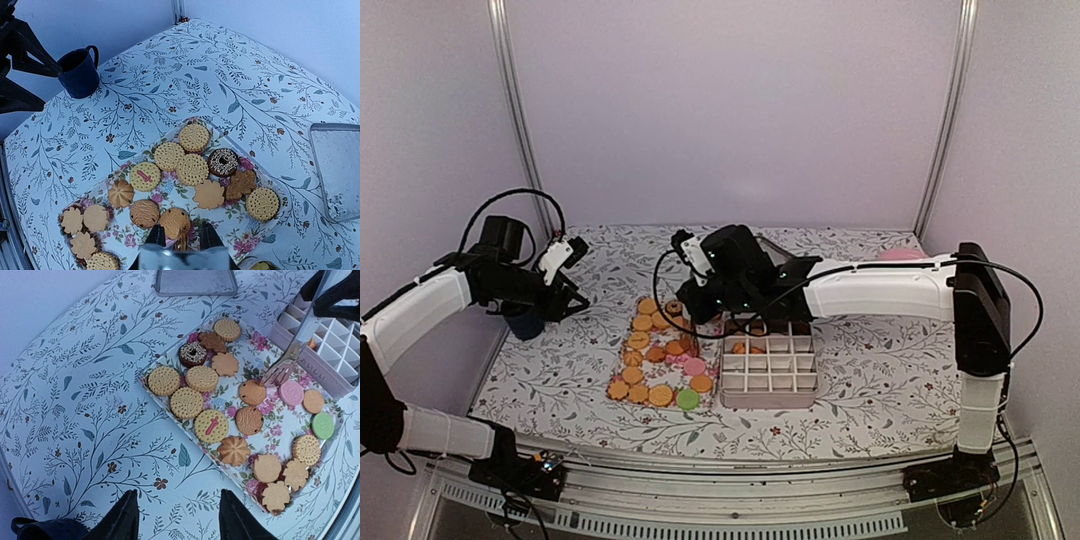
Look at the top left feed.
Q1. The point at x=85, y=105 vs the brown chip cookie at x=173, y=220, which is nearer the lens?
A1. The brown chip cookie at x=173, y=220.

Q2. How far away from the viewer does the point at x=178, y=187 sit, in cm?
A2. 27.0 cm.

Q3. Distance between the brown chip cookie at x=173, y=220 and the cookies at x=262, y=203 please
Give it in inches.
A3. 4.8 in.

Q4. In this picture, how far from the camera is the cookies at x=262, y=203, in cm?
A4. 23.4 cm.

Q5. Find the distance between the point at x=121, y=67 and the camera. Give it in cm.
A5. 44.5 cm.

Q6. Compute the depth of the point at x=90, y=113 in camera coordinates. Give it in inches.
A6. 14.5 in.

